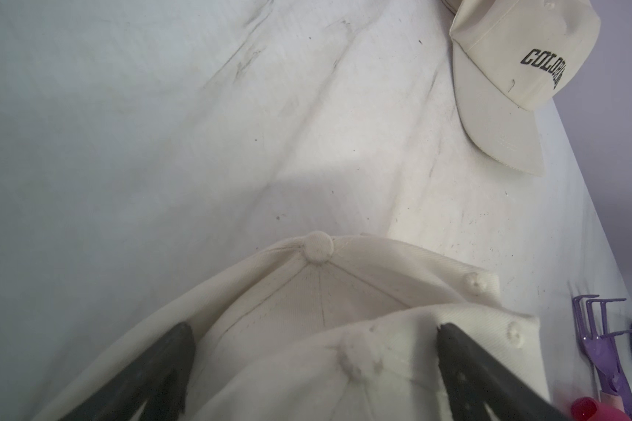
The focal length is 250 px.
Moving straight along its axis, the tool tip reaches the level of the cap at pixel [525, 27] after twenty-two centimetres.
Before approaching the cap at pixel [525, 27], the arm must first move twenty centimetres right and twelve centimetres up.
